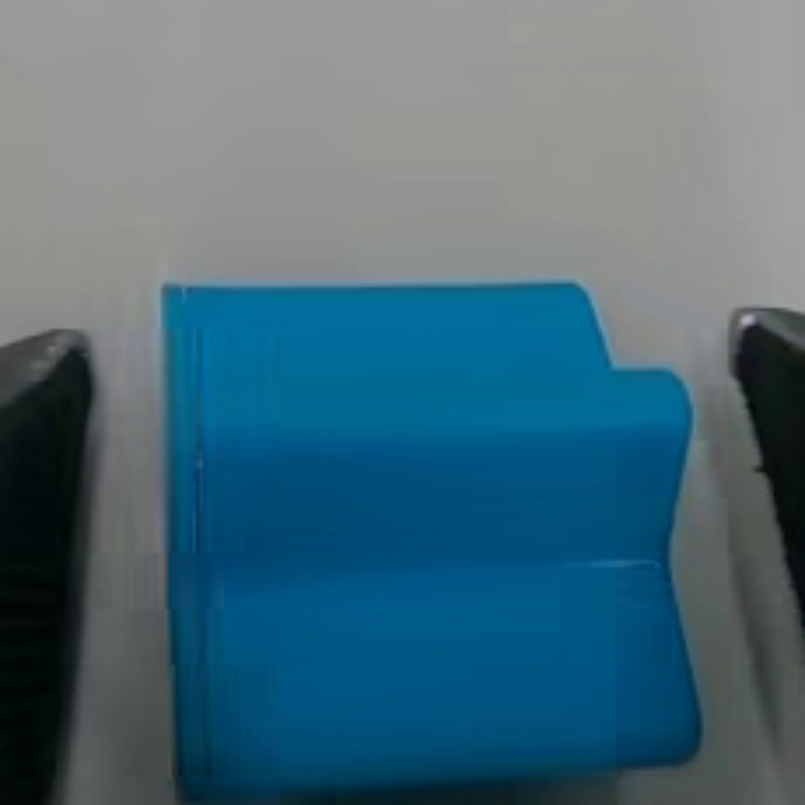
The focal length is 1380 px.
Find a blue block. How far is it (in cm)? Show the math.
Location: (421, 537)
Edges: (170, 543), (674, 532)
Size in pixels = √((674 - 170)² + (543 - 532)²) = 504 px
Physical size ≈ 3.1 cm
Depth = focal length × physical size / size in pixels = 1380 × 3.1 / 504 = 8.5 cm
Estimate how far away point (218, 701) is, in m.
0.080
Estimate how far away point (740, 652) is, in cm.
9.6
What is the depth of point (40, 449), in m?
0.085
